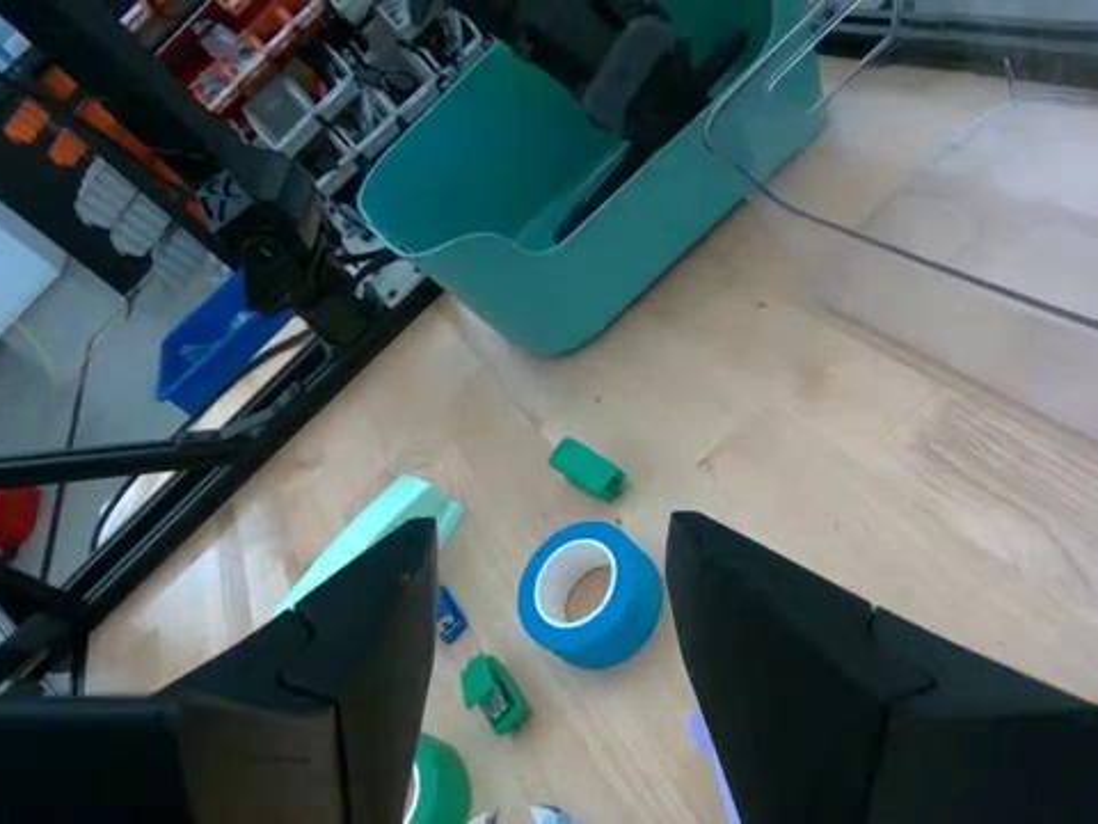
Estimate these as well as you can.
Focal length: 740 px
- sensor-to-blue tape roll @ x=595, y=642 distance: 31.3 cm
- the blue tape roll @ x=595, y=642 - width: 6.4 cm
